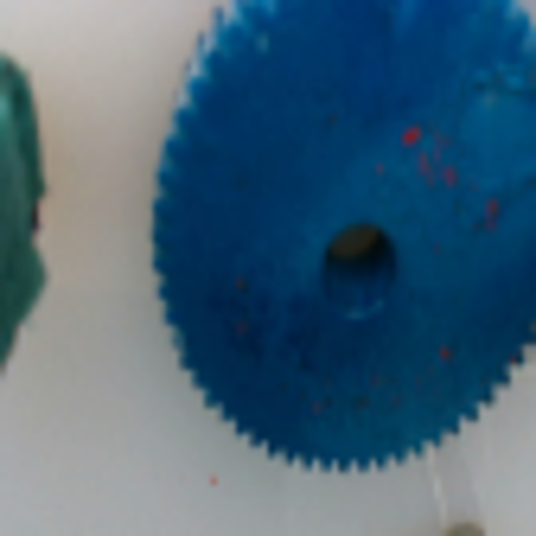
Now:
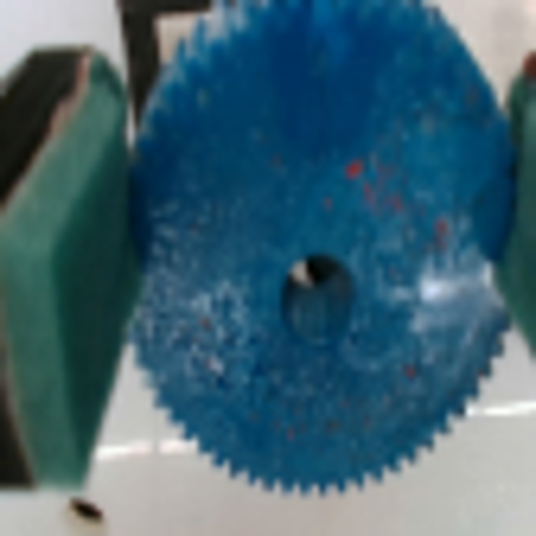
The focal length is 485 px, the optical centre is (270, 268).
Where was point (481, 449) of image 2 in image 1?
out of view
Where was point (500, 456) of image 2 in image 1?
out of view
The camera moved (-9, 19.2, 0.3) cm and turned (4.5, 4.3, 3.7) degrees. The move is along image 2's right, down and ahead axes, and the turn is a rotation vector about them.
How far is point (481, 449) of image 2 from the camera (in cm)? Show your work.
Same point in image 1: out of view, so can't triangulate
Estimated depth: about 38.9 cm
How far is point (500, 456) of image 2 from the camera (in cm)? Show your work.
Same point in image 1: out of view, so can't triangulate
Estimated depth: about 39.0 cm
